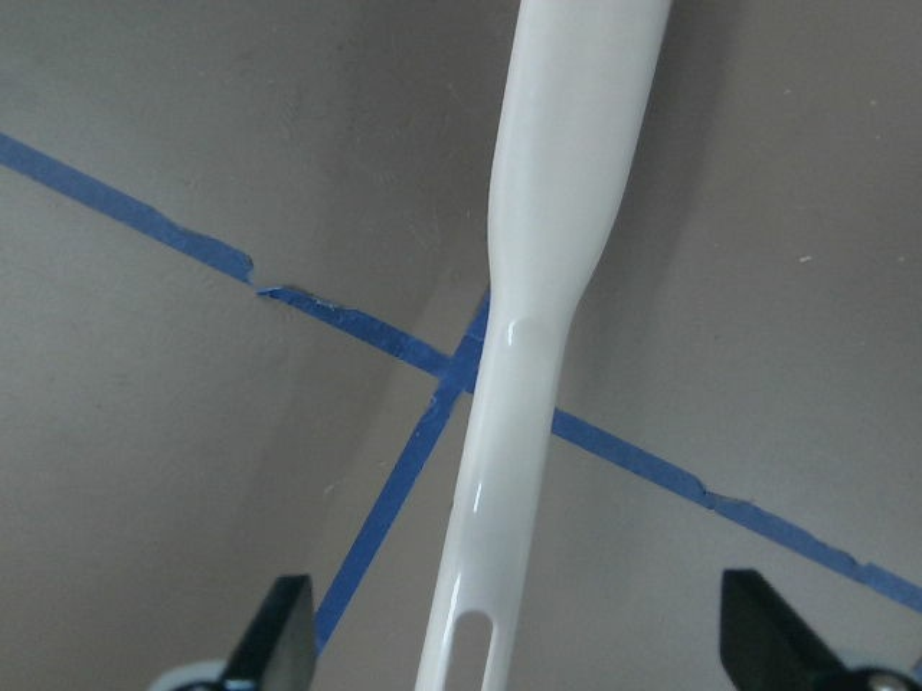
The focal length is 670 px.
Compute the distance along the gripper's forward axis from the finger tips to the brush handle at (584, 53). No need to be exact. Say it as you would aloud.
One inch.
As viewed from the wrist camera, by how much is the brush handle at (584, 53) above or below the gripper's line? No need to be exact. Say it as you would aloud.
Up: five inches.
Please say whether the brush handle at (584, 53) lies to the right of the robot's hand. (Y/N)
Y.
